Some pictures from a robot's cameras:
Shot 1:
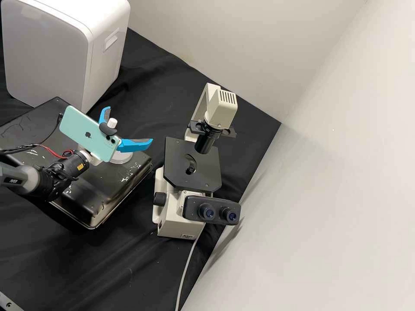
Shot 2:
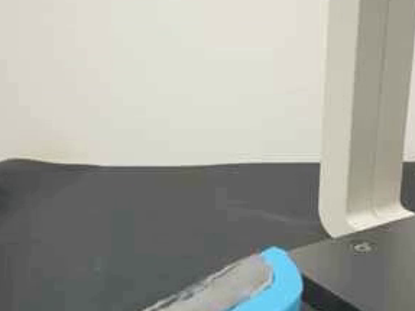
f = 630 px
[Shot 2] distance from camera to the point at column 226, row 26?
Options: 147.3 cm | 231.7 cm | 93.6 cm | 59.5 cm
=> 93.6 cm
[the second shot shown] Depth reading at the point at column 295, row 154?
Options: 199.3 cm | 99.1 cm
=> 99.1 cm
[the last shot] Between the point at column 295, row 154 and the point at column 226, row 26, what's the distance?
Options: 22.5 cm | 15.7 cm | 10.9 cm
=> 22.5 cm
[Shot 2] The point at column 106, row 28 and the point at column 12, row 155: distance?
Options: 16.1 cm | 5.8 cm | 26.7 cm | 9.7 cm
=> 26.7 cm
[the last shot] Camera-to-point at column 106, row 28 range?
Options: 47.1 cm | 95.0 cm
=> 95.0 cm
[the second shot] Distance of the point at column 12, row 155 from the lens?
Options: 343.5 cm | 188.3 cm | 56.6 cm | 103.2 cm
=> 103.2 cm
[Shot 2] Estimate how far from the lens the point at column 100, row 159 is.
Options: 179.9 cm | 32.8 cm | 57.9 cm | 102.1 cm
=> 102.1 cm
